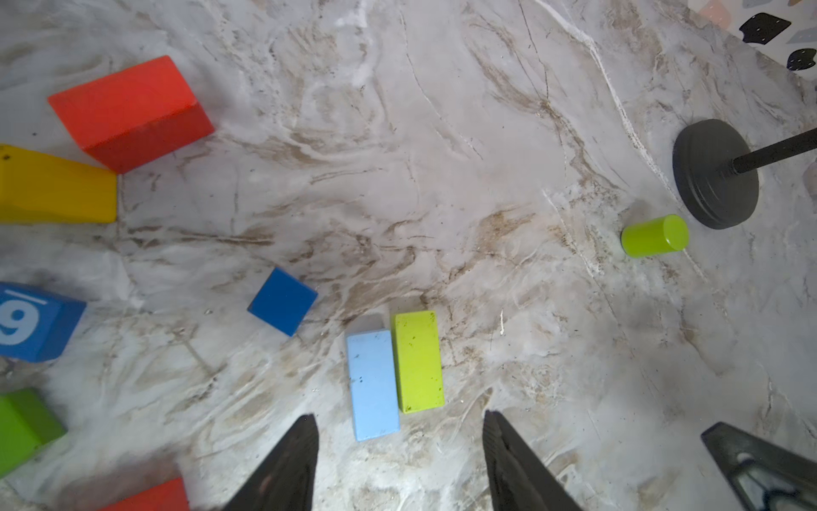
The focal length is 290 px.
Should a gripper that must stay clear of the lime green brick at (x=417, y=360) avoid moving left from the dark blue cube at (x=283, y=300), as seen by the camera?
No.
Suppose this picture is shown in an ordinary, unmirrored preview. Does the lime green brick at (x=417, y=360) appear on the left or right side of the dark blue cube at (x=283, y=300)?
Right.
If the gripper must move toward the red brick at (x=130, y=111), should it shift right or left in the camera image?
Left.
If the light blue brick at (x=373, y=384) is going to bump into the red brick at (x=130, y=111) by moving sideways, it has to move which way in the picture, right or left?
Left.
